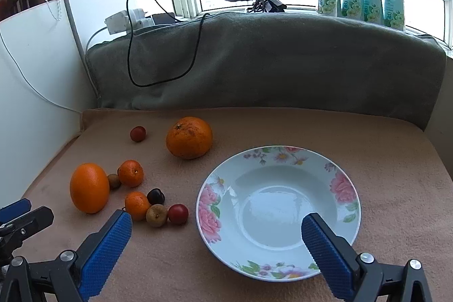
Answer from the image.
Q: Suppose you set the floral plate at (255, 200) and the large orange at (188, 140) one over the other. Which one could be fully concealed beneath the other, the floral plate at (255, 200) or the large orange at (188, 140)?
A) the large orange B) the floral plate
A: A
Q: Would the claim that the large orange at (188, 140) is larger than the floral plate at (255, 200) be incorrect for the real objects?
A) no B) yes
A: B
